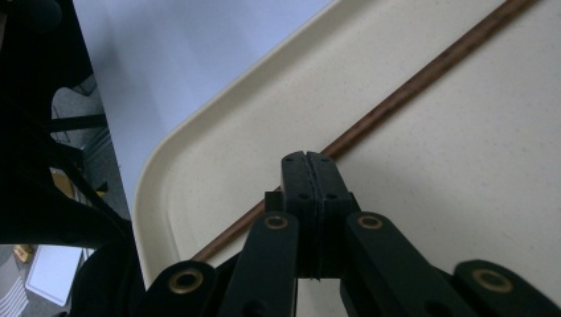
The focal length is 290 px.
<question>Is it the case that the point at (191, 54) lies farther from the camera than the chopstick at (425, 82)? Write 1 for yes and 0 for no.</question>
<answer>1</answer>
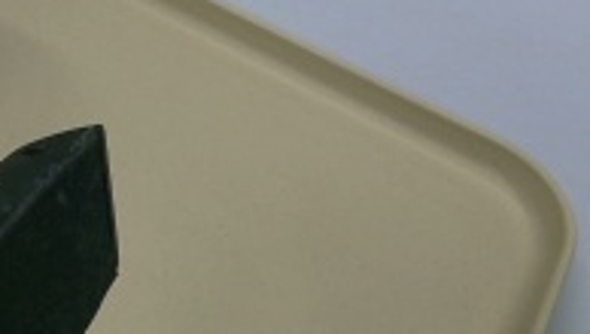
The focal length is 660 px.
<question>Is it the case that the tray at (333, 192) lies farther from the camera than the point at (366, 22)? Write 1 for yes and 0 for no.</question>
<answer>0</answer>
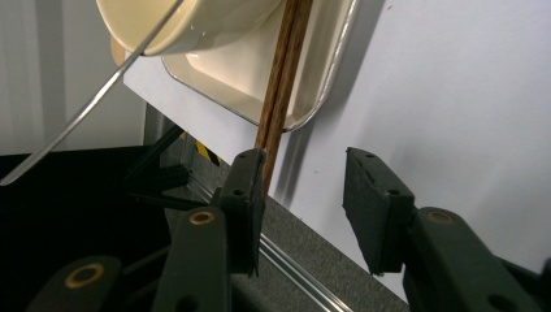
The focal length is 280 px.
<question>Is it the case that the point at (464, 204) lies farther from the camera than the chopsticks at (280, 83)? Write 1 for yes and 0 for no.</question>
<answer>0</answer>
